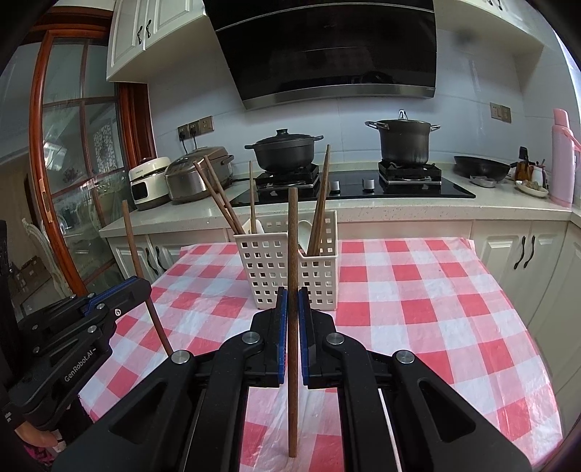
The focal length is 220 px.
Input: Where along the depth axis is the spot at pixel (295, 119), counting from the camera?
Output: 993mm
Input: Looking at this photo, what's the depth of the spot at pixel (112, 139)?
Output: 997mm
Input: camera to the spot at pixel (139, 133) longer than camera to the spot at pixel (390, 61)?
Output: yes
